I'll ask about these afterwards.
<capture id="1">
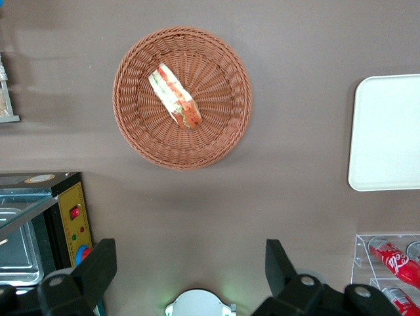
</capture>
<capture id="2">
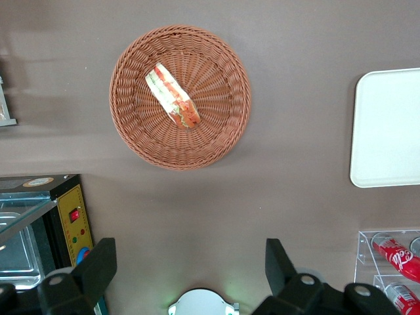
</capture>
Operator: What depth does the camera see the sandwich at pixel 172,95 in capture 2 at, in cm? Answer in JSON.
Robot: {"result_cm": 46.5}
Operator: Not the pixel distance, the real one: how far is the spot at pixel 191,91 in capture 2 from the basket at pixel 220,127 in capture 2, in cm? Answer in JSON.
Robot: {"result_cm": 10.3}
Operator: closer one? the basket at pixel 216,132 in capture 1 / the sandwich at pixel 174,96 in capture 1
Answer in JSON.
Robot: {"result": "sandwich"}
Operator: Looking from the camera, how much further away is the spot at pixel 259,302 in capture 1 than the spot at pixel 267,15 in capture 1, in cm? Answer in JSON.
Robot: {"result_cm": 18.1}
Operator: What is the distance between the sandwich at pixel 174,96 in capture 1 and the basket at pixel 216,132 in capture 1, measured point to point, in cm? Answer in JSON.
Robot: {"result_cm": 14.8}
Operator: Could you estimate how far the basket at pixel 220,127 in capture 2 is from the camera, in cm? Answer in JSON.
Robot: {"result_cm": 57.6}
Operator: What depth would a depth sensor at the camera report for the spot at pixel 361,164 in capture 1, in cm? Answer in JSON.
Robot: {"result_cm": 60.4}
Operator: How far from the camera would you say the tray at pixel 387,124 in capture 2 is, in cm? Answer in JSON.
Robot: {"result_cm": 57.3}
